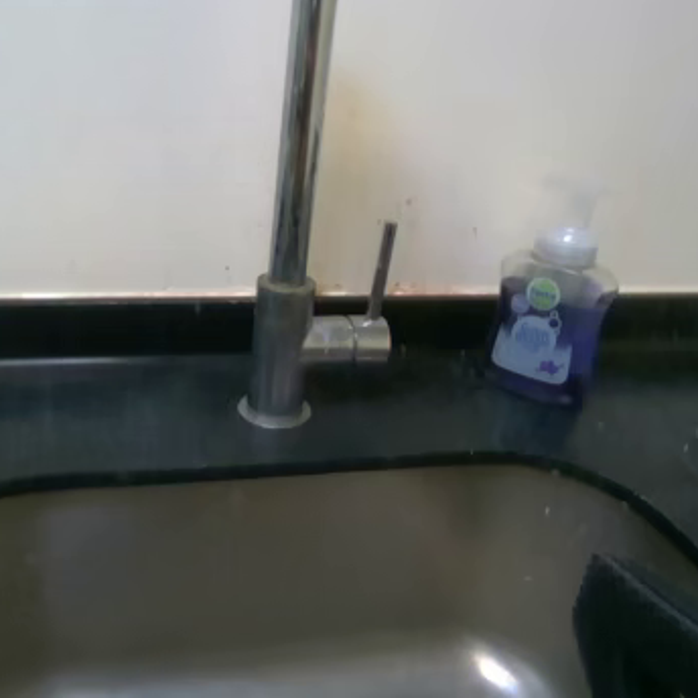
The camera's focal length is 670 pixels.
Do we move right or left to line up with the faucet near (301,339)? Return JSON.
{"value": "right"}
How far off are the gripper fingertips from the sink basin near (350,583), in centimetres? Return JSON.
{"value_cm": 35}
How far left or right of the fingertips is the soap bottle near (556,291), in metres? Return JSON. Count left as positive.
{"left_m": -0.21}
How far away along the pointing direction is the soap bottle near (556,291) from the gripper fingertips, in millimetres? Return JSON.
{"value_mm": 363}
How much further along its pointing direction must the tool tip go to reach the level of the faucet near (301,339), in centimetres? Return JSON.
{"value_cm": 30}
